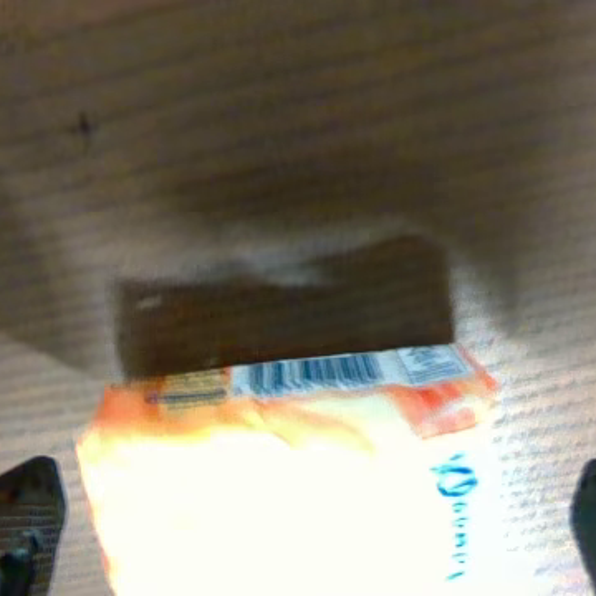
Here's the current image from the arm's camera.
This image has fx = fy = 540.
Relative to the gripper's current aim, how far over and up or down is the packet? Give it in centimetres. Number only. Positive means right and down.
(-0.4, -0.8)
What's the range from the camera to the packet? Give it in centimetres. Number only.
8.8
